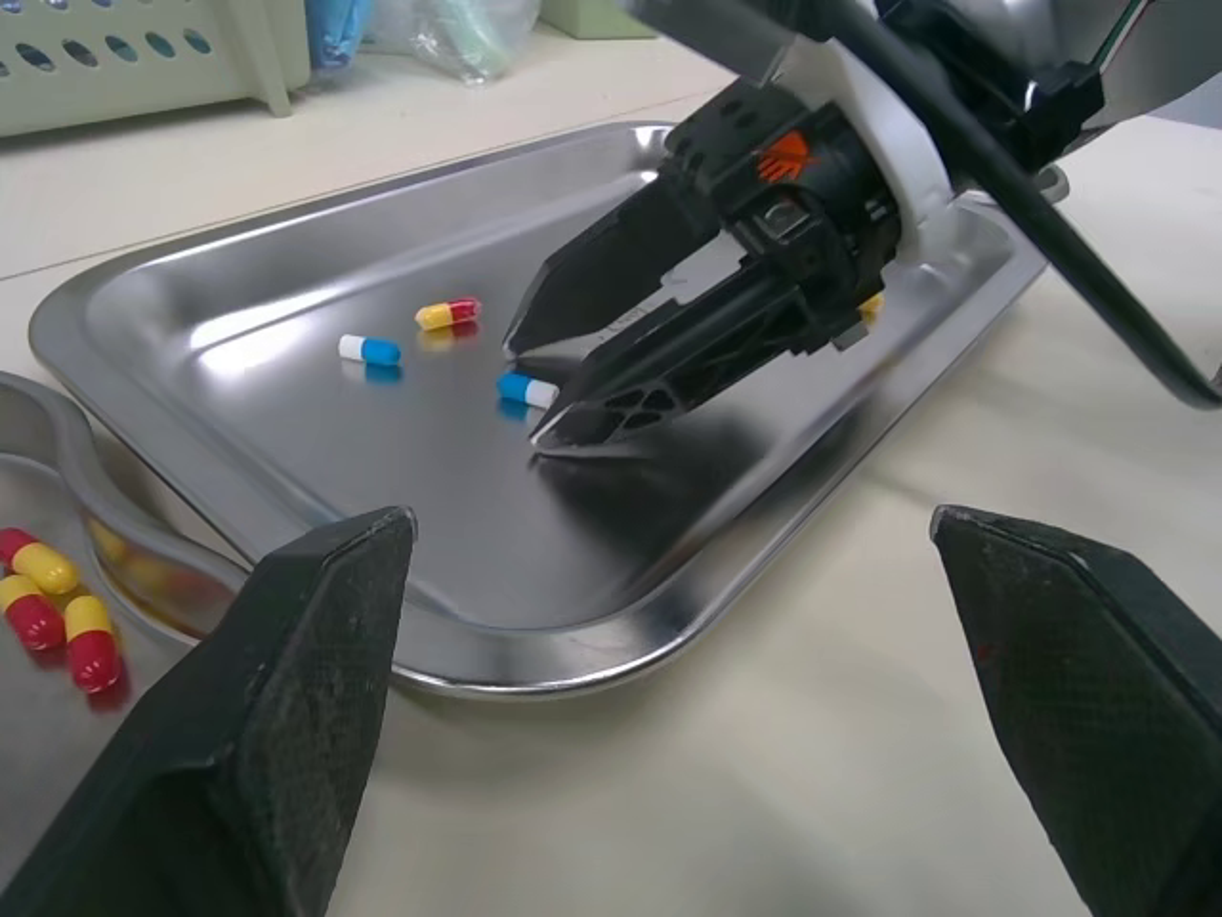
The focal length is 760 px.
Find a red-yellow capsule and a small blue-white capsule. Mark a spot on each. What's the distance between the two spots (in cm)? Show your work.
Red-yellow capsule: at (96, 663), depth: about 13.4 cm
Small blue-white capsule: at (375, 352), depth: about 22.8 cm
Gap in the image plane: about 7.2 cm
Depth gap = 22.8 - 13.4 = 9.4 cm
Straight-line distance = sqrt(gap in the image plane^2 + depth gap^2) = sqrt(7.2^2 + 9.4^2) = 11.8 cm
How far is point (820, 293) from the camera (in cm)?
16.8
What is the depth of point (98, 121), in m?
0.396
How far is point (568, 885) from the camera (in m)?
0.117
